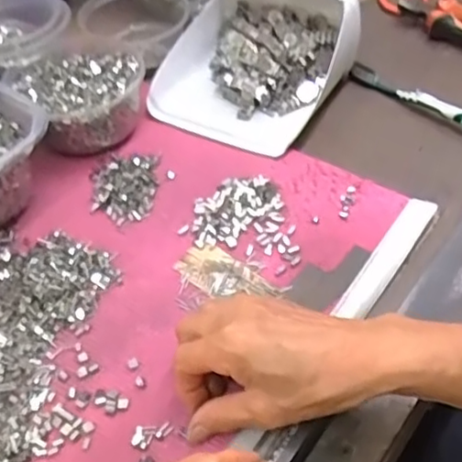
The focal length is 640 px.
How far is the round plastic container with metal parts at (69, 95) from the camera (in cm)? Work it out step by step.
Edge pixels: (2, 79), (143, 79)
True size ≈ 12.3 cm
Apparent size = 143 - 2 = 141 px
Depth = focal length × true size / apparent size = 640 × 12.3 / 141 = 55.8 cm
